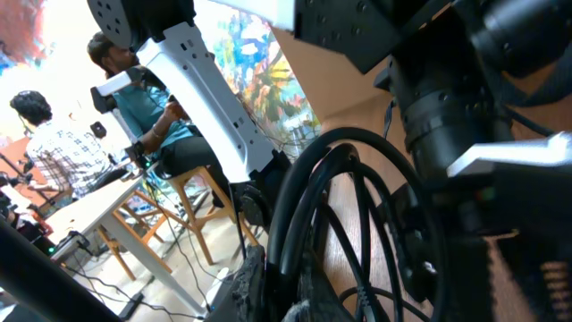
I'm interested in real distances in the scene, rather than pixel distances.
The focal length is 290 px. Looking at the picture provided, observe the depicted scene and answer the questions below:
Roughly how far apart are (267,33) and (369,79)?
1.814 m

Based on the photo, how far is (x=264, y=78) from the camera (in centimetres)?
261.6

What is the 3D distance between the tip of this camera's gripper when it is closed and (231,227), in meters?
2.339

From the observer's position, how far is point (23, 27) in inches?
103.69

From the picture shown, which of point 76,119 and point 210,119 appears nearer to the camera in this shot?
point 210,119

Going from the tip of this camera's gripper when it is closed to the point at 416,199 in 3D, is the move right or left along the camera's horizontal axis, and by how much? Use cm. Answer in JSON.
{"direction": "right", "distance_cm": 6.9}

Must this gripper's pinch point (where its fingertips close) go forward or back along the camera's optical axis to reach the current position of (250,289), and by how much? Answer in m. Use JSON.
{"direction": "back", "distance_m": 0.030}

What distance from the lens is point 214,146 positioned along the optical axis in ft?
1.201

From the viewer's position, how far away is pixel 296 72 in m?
0.893

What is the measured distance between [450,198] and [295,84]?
249.8 cm

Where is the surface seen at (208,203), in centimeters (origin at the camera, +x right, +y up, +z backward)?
(-75.2, -43.7, -291.1)

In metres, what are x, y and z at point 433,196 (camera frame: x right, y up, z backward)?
(0.078, -0.019, -0.152)

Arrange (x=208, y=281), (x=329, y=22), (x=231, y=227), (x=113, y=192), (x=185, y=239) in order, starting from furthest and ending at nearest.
(x=185, y=239) → (x=231, y=227) → (x=208, y=281) → (x=113, y=192) → (x=329, y=22)

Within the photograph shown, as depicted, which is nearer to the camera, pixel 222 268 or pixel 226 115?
pixel 226 115

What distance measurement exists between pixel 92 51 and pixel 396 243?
6.059 feet

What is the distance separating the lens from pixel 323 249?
0.448 m

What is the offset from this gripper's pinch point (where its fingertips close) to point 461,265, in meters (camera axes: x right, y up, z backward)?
(0.085, -0.015, -0.043)

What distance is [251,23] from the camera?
7.907 feet

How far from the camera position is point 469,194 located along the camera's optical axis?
140 millimetres

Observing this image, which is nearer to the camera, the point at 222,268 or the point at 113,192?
the point at 113,192

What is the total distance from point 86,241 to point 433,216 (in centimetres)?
137.3

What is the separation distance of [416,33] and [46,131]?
8.263 ft

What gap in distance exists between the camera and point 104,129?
2448mm

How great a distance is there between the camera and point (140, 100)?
165.0cm

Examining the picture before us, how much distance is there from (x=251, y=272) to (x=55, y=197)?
3.264m

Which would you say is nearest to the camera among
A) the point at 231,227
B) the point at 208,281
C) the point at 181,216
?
the point at 208,281

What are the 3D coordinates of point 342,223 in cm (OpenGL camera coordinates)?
(9.8, -10.5, -48.0)
